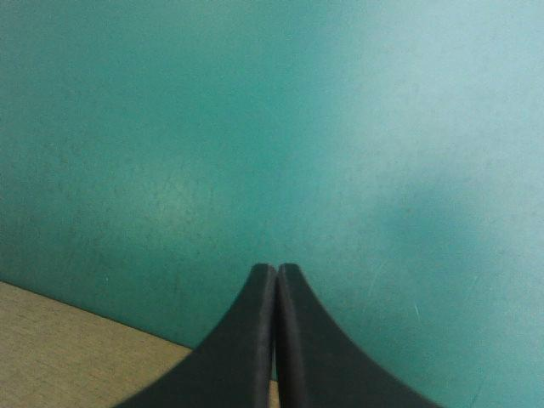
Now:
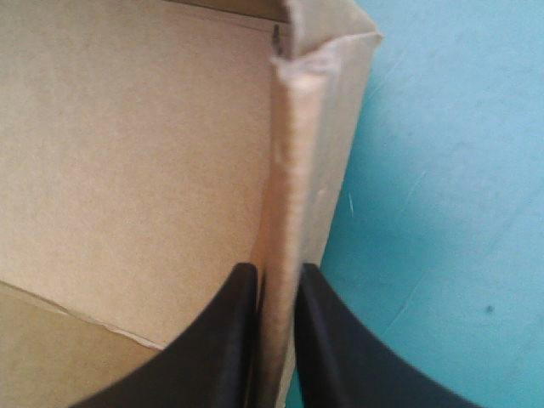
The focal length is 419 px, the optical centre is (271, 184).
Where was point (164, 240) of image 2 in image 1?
hidden
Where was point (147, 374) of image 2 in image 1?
on the gripper
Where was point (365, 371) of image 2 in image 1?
on the gripper
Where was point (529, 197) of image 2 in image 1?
out of view
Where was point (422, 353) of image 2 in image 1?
out of view
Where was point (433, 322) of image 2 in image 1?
out of view
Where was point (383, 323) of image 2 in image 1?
out of view
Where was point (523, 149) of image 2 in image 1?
out of view
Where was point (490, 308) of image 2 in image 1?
out of view
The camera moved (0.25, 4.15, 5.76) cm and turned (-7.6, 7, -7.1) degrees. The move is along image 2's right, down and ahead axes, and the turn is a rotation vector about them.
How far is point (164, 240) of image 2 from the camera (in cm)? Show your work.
In image 1: hidden, so can't triangulate
Depth by eye ~ 21.2 cm
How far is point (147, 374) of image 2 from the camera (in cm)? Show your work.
In image 1: it moves with the camera, so can't triangulate
Depth by eye ~ 6.7 cm
